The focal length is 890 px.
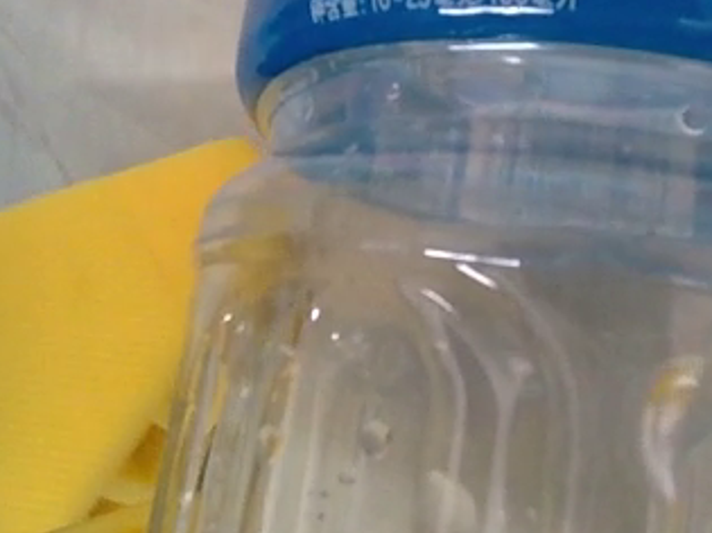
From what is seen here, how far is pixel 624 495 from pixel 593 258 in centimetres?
1.6

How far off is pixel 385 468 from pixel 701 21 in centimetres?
3.9

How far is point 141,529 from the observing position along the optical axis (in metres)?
0.086

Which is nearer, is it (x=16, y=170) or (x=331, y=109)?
(x=331, y=109)

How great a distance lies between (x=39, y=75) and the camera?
0.565 ft

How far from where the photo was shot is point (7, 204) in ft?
0.566

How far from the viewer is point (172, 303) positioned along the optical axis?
121 mm

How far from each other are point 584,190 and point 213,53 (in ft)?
0.339

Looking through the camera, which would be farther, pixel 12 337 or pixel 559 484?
pixel 12 337

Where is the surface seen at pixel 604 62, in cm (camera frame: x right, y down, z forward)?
(1.8, -1.5, 6.2)

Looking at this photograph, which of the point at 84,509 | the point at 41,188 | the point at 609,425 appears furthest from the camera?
the point at 41,188

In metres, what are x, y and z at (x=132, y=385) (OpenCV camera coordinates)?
(-0.028, 0.015, 0.119)

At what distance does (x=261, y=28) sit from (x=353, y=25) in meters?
0.013

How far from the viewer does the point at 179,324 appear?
0.392ft

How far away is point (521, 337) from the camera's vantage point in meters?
0.060

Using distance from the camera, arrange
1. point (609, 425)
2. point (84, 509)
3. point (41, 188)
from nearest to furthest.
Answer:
point (609, 425)
point (84, 509)
point (41, 188)

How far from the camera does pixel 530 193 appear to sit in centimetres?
6.2

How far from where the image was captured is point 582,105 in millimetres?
63

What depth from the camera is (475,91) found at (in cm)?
6.5

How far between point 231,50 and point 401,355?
0.100 metres

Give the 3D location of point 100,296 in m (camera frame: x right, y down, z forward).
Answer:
(-0.033, 0.004, 0.124)
